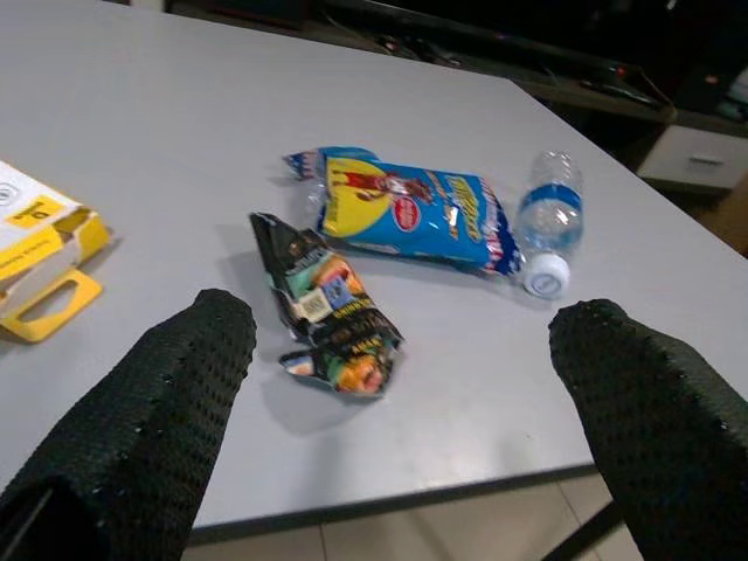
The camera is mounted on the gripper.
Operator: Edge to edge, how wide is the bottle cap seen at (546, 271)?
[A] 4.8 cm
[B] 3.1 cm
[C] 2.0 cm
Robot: [B] 3.1 cm
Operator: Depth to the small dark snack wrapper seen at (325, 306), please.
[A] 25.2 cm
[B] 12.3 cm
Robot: [A] 25.2 cm
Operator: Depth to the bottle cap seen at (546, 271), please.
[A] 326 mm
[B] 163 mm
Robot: [A] 326 mm
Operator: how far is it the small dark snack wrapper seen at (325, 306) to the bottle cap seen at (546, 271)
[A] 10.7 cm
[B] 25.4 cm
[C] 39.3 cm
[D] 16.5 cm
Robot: [D] 16.5 cm
